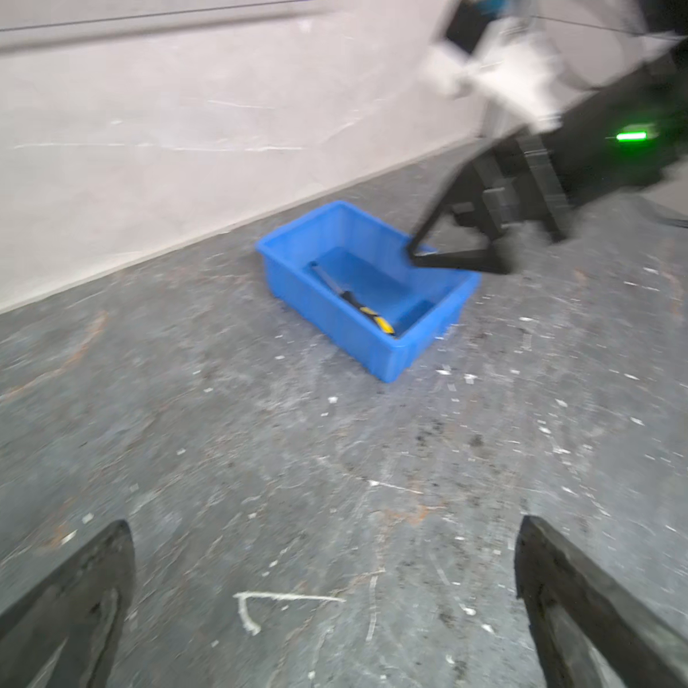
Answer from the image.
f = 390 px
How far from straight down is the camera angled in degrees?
44 deg

